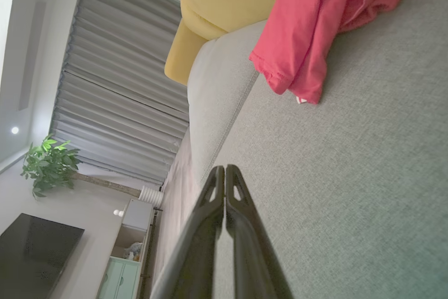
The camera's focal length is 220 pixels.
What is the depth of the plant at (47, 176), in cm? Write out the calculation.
True size ≈ 78.0 cm
Endpoints: (42, 197), (57, 141)
Apparent size = √((57 − 42)² + (197 − 141)²) = 58 px
Depth = focal length × true size / apparent size = 220 × 78.0 / 58 = 295.9 cm
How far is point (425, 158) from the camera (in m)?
0.120
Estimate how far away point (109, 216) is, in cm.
315.1
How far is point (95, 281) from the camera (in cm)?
232.6
